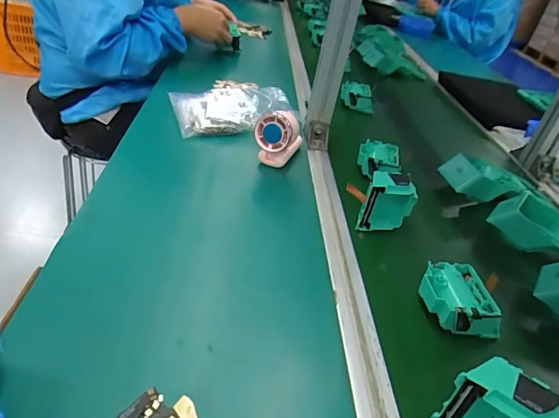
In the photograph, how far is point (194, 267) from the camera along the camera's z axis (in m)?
0.59

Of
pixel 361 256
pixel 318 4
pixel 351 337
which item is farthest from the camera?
pixel 318 4

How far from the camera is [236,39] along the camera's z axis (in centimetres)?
111.5

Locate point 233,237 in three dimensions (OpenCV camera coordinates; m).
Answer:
(-0.065, 0.041, 0.592)

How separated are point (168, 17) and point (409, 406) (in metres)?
0.88

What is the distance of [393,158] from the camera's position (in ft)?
2.30

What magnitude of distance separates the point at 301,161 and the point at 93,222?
33.7 cm

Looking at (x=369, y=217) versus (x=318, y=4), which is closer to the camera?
(x=369, y=217)

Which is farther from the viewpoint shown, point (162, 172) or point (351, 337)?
point (162, 172)

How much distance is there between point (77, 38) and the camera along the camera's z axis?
851 mm

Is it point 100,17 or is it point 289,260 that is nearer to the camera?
point 289,260

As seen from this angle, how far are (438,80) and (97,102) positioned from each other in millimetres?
1005

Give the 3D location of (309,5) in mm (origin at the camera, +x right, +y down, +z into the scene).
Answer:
(138, -929, 1916)

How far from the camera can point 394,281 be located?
509 mm

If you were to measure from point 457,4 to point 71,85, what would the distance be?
1873mm

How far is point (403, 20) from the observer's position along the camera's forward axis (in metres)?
1.96

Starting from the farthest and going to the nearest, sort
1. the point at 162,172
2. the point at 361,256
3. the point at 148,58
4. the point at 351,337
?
the point at 148,58
the point at 162,172
the point at 361,256
the point at 351,337

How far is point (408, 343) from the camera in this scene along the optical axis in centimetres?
43.4

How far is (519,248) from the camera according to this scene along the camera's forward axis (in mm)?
600

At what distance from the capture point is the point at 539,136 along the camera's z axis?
2.748 feet

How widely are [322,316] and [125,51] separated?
70.9cm

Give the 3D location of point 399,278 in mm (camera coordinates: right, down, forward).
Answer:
(147, 85, 514)

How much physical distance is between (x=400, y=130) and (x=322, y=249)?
0.60 metres
